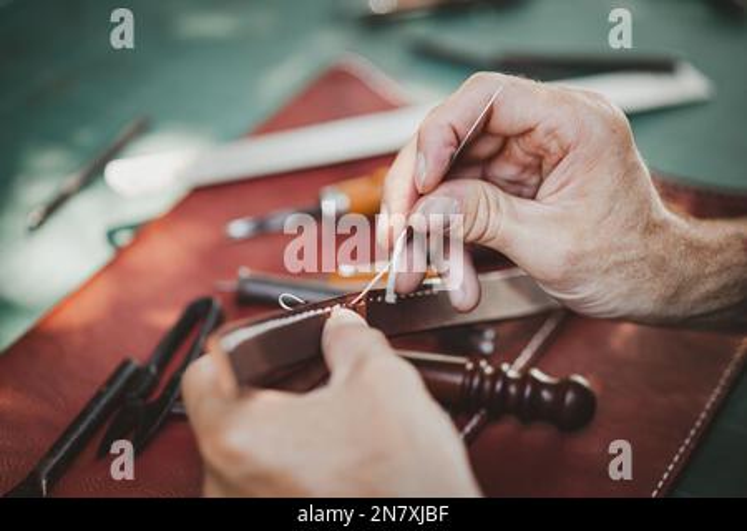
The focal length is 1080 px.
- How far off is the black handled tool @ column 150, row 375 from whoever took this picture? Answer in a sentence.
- I'd say 511 mm.
